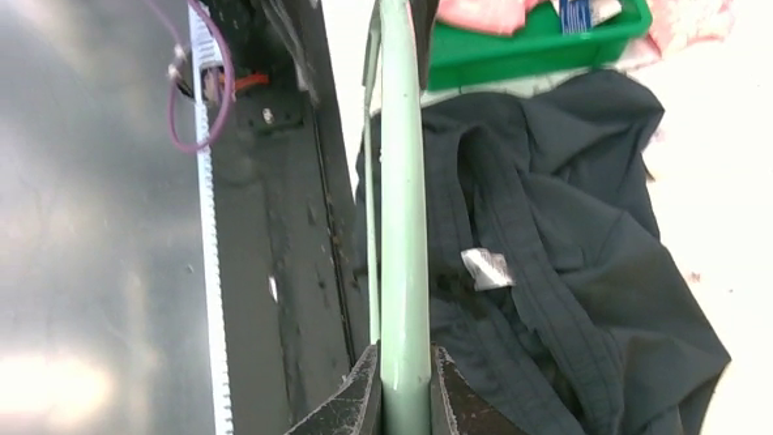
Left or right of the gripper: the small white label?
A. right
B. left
A.
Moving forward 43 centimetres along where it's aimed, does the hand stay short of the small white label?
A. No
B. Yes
A.
